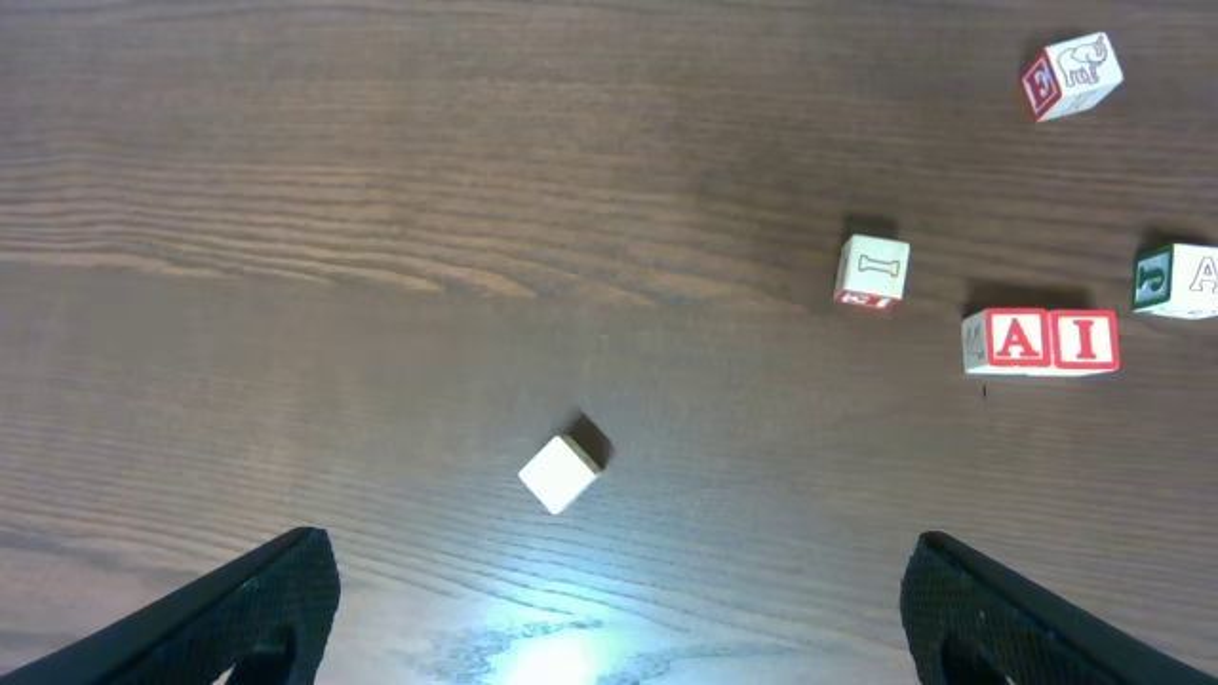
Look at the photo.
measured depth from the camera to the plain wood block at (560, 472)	32.8 cm
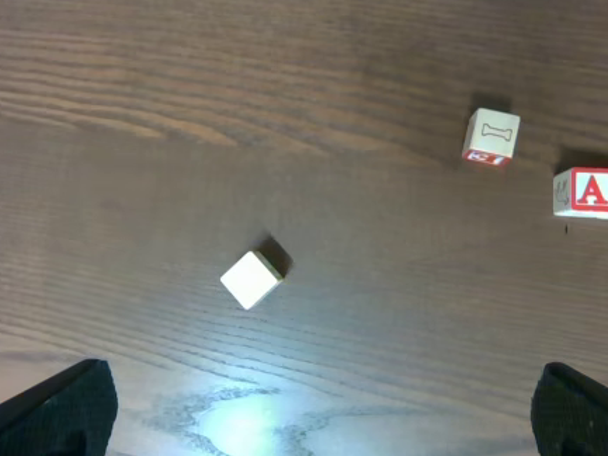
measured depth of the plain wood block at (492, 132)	31.4 cm
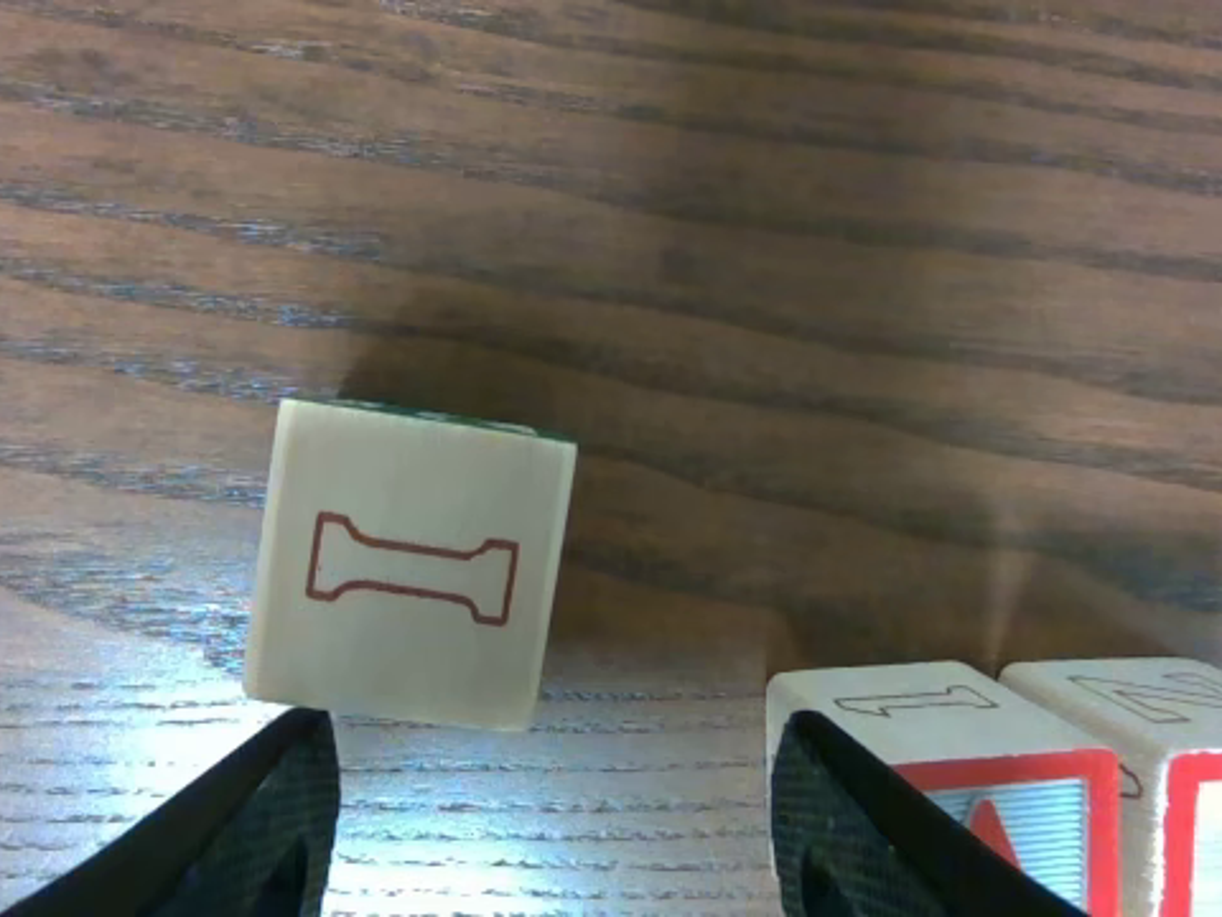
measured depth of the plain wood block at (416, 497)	8.0 cm
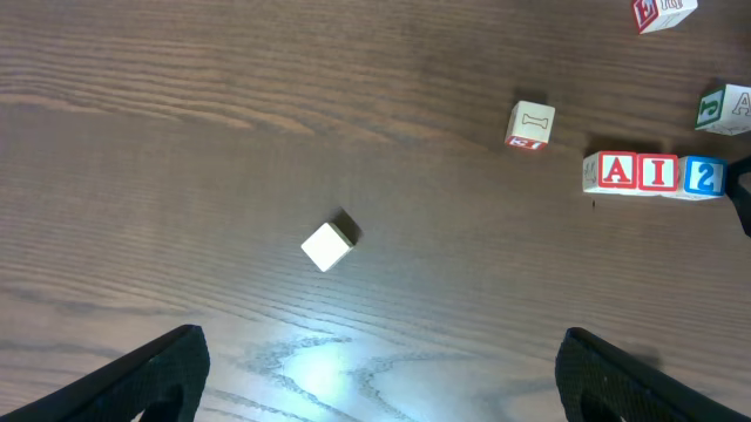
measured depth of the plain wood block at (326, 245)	31.9 cm
